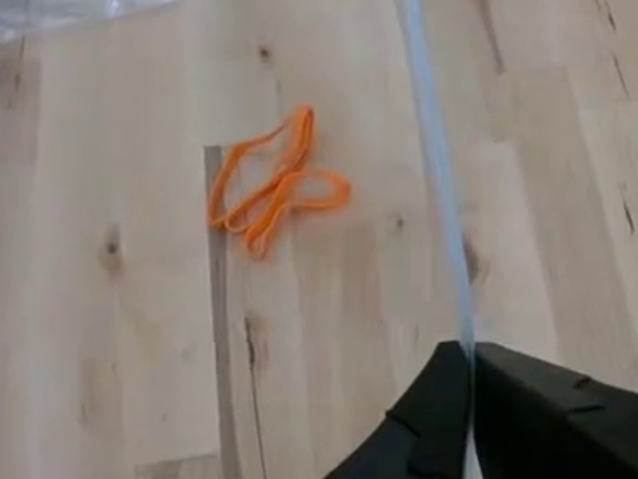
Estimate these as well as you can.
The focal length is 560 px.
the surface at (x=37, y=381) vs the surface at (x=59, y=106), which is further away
the surface at (x=59, y=106)
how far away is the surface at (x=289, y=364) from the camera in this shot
11.2 in
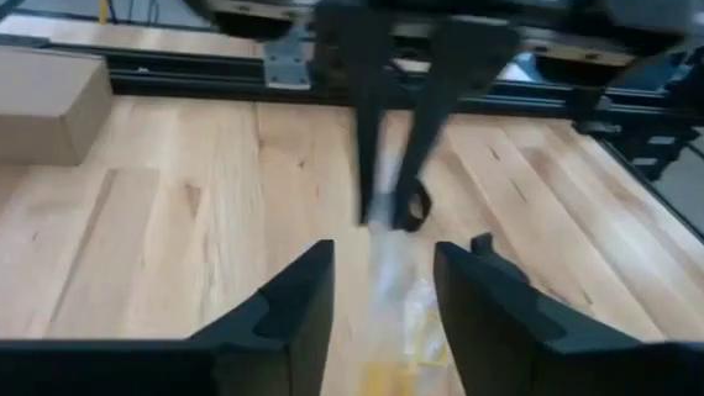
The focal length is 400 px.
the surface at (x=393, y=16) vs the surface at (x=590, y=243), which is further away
the surface at (x=590, y=243)
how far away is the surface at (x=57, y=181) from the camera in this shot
12.7 in
